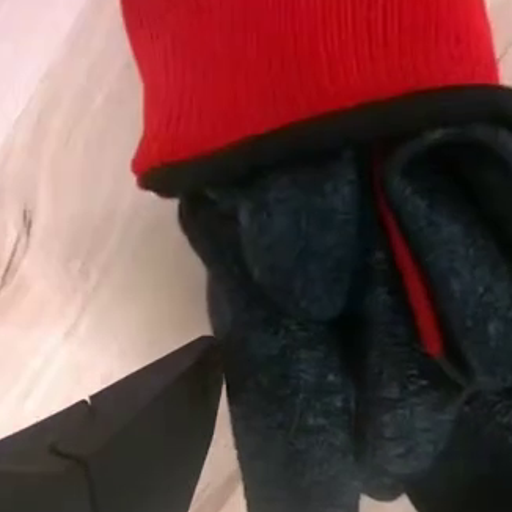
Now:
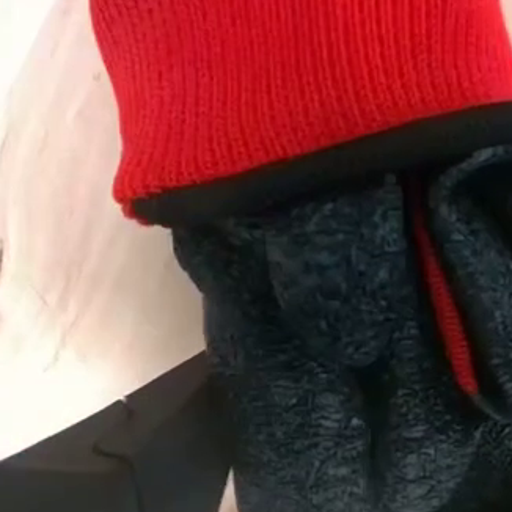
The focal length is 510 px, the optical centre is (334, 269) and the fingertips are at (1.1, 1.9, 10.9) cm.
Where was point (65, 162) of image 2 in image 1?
[92, 142]
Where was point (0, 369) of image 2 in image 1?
[24, 331]
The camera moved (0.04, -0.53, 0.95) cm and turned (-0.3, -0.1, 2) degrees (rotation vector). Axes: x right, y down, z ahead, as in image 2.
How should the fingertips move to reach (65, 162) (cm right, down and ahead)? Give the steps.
Match in image 1: (92, 142)
Lens distortion: small
Corrected for the turn = (92, 142) rotated by (0.3, 0.1, -2) degrees = (88, 148)
Parallax in x = 88 − 65 = 23 px
Pixels from centre = 88 − 334 = -246 px
Depth = (focal length × move right − pixels from centre × move ahead) / parallax = (510 × 0.04 − (-246) × 0.95) / 23 = (20.4 − (-233.7)) / 23 = 254.1 / 23 = 11.0 cm
Right of the camera = (x − centre x) × depth / focal length = (65 − 334) × 11.0 / 510 = -5.8 cm
Down from the camera = (y − centre y) × depth / focal length = (162 − 269) × 11.0 / 510 = -2.3 cm
Offset = (right, down, depth) − fingertips = (-5.8, -2.3, 11.0) − (1.1, 1.9, 10.9) = (-6.9, -4.2, 0.1) cm
Would closing now pinch that exact spot? no
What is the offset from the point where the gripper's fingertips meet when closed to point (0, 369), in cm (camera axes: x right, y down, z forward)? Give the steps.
Match in image 1: (24, 331)
Lens distortion: small
Corrected for the turn = (24, 331) rotated by (0.3, 0.1, -2) degrees = (28, 339)
Parallax in y = 339 − 369 = -30 px
Pixels from centre = 339 − 269 = 70 px
Depth = (focal length × move down − pixels from centre × move ahead) / parallax = (510 × (-0.53) − 70 × 0.95) / (-30) = (-270.3 − 66.5) / (-30) = -336.8 / (-30) = 11.2 cm
Right of the camera = (x − centre x) × depth / focal length = (0 − 334) × 11.2 / 510 = -7.3 cm
Down from the camera = (y − centre y) × depth / focal length = (369 − 269) × 11.2 / 510 = 2.2 cm
Offset = (right, down, depth) − fingertips = (-7.3, 2.2, 11.2) − (1.1, 1.9, 10.9) = (-8.4, 0.3, 0.3) cm
Would closing now pinch that exact spot? no
